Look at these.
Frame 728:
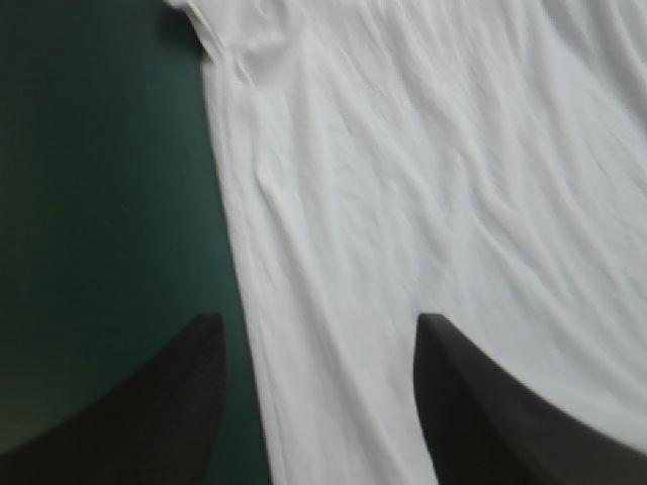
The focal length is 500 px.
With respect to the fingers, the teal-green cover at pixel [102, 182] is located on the left.
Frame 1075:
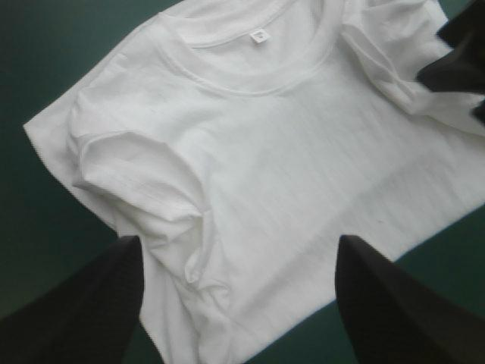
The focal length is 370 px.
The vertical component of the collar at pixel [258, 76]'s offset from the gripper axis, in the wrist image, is 2.4 centimetres up.
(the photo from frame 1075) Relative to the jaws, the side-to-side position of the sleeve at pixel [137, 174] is 7.8 centimetres to the left.
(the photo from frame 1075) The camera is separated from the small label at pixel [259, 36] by 35.9 centimetres.
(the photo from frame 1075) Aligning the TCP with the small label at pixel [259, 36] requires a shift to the right.
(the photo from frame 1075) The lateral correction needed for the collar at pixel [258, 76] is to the right.
